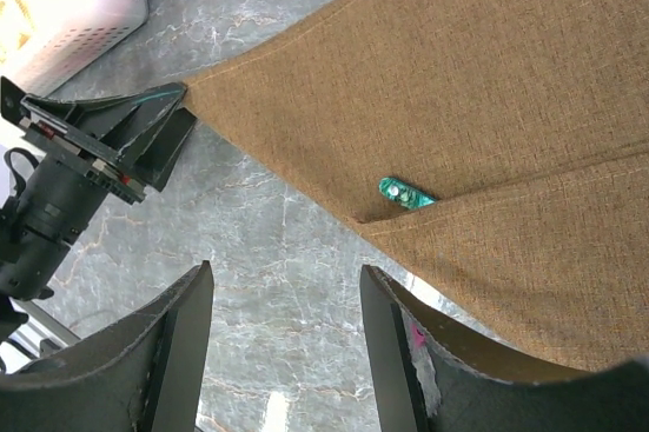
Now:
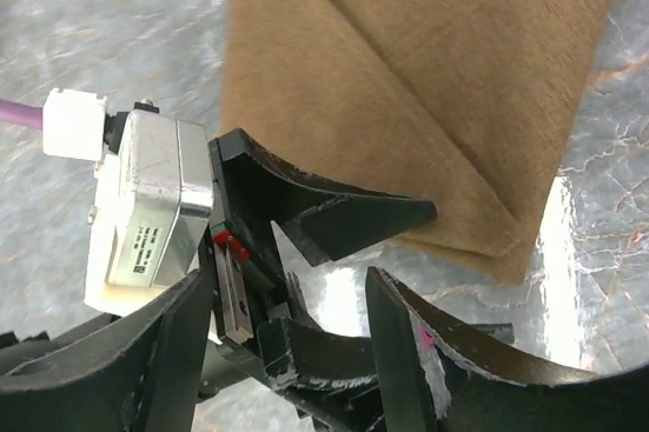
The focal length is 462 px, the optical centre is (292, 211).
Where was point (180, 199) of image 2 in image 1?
moved
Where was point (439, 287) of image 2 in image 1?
out of view
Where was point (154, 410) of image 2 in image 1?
on the gripper
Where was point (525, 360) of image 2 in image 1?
on the gripper
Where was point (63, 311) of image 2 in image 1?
hidden
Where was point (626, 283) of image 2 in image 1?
out of view
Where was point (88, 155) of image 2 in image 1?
moved
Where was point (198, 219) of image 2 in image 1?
moved
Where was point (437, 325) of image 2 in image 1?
on the gripper
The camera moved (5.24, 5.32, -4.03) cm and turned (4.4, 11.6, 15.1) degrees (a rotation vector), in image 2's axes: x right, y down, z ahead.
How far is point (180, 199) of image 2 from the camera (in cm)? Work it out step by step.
Same point in image 1: it moved, so can't triangulate
Depth ≈ 12.5 cm
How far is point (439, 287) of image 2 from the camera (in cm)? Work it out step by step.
Same point in image 1: out of view, so can't triangulate
Depth ≈ 29.7 cm
